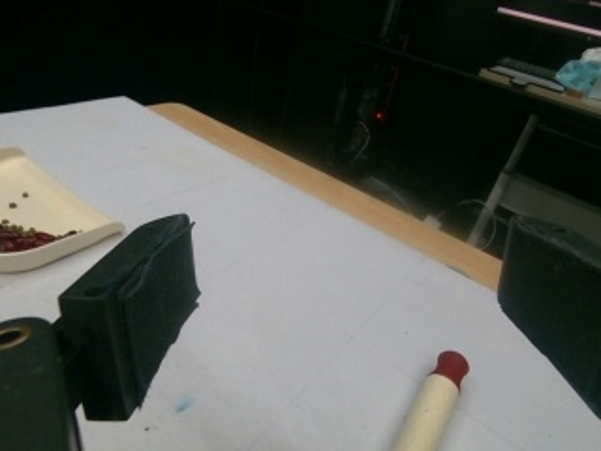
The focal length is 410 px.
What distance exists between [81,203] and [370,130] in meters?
1.78

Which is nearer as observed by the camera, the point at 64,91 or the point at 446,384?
the point at 446,384

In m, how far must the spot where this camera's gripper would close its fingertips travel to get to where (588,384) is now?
0.06

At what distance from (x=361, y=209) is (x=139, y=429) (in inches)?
13.86

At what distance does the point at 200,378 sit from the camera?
0.26 metres

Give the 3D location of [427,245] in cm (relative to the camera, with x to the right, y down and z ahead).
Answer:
(14.7, 2.3, 46.7)

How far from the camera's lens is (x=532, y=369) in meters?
0.31

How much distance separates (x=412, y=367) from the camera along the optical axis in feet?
0.96

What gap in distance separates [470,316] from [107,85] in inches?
53.36

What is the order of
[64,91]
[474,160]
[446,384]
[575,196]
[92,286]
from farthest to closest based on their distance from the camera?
[474,160]
[575,196]
[64,91]
[446,384]
[92,286]

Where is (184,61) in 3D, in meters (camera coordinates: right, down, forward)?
(-0.431, -0.616, 1.539)

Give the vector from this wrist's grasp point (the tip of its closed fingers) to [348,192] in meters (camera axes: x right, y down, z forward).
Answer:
(0.051, -0.050, 0.429)

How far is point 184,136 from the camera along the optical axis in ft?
1.84

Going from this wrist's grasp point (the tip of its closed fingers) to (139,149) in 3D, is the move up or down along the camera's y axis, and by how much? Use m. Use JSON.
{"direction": "up", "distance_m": 0.100}

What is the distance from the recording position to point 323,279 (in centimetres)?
36.0

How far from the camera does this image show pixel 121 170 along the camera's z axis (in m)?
0.46

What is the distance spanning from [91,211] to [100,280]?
1.148 feet

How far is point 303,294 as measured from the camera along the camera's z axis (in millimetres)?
339

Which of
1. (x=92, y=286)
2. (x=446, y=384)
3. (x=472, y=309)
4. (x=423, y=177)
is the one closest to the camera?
(x=92, y=286)

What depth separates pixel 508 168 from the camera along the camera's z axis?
150.5 cm

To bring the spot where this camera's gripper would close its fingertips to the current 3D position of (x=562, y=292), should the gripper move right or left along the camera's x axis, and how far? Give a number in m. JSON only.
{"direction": "right", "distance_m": 0.038}

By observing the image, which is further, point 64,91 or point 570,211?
point 570,211

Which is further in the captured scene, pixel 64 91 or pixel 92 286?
pixel 64 91

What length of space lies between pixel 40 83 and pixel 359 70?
1241 millimetres

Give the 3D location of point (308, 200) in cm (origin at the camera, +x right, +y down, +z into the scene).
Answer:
(1.0, -2.9, 47.2)

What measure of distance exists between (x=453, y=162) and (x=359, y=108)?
1.648 ft

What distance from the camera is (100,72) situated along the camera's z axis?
1.29 metres
